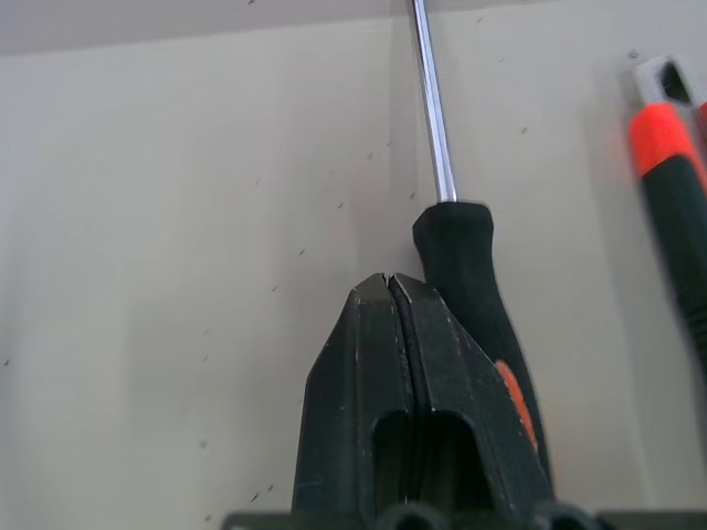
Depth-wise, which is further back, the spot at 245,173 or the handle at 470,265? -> the spot at 245,173
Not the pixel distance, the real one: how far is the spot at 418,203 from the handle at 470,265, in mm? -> approx. 31 mm
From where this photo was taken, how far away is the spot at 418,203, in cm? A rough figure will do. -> approx. 12 cm
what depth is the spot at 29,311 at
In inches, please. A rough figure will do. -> approx. 4 in
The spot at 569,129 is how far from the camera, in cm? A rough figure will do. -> approx. 13 cm
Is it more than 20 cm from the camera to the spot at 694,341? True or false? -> false
